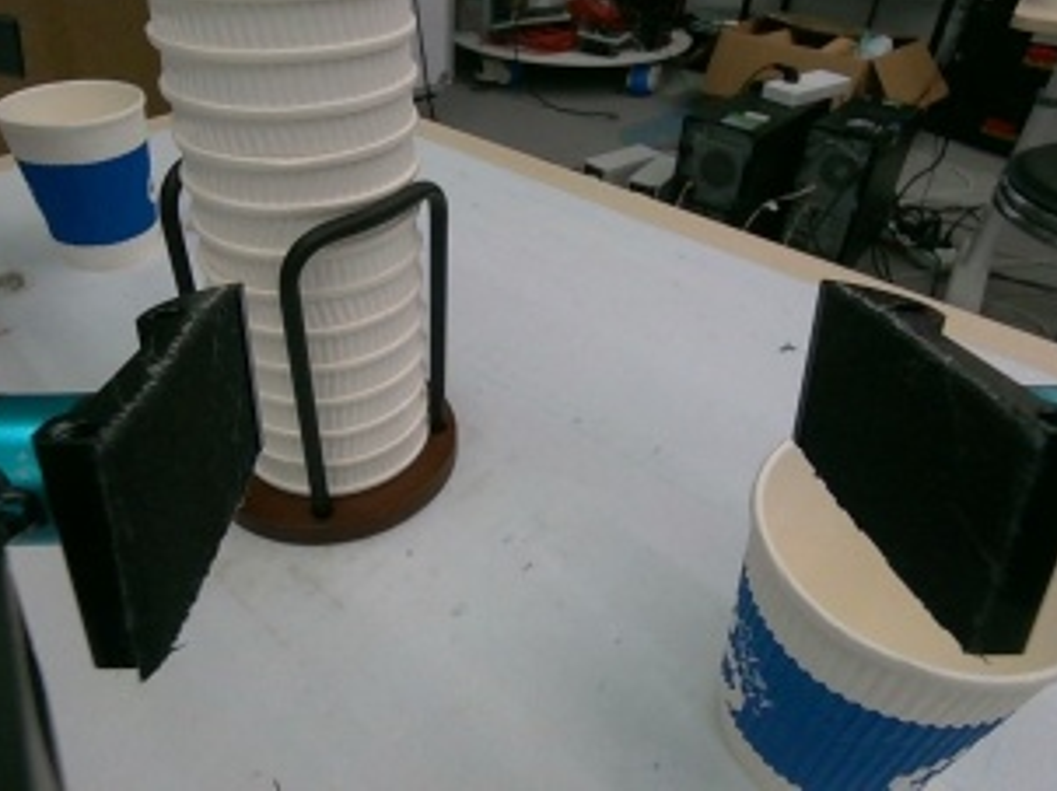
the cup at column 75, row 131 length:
114 millimeters
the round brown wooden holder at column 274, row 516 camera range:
286 millimeters
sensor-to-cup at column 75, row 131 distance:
405 millimeters
